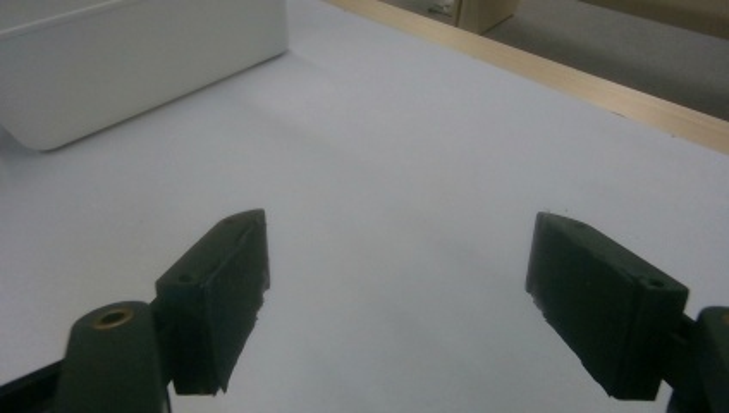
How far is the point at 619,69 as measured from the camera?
1.70 meters

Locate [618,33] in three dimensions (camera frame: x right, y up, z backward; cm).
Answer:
(133.1, 90.6, -194.5)

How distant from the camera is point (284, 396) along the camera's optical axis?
0.609ft

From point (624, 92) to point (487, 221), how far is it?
26.8cm

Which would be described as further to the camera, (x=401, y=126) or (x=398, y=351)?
(x=401, y=126)

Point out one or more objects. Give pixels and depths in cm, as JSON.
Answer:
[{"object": "white bin", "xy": [129, 59], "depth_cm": 30.7}]

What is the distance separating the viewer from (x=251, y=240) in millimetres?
86

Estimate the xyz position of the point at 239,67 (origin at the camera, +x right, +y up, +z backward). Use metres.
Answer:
(-0.128, 0.142, -0.383)

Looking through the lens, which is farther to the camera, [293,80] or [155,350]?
[293,80]

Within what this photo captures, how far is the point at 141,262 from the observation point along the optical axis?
0.781ft

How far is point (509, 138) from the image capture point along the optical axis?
1.033 ft

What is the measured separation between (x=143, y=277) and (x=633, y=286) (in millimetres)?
249

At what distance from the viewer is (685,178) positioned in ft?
0.91

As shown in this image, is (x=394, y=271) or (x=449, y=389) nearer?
(x=449, y=389)

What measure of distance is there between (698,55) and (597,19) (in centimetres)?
52.7

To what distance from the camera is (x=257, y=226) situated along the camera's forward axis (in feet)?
0.29

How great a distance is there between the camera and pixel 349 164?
296mm

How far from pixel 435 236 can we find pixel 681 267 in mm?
150
